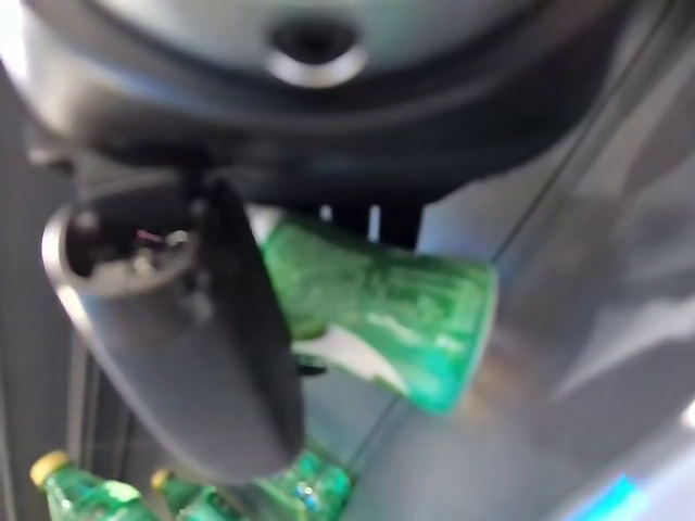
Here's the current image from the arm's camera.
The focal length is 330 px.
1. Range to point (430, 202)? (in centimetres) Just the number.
7.7
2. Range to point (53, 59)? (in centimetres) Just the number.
4.1
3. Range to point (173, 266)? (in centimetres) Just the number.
4.8
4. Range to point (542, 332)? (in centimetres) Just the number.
19.3
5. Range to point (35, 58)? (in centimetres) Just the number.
4.2
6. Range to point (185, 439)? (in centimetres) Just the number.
6.3
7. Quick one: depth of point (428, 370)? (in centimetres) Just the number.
8.0
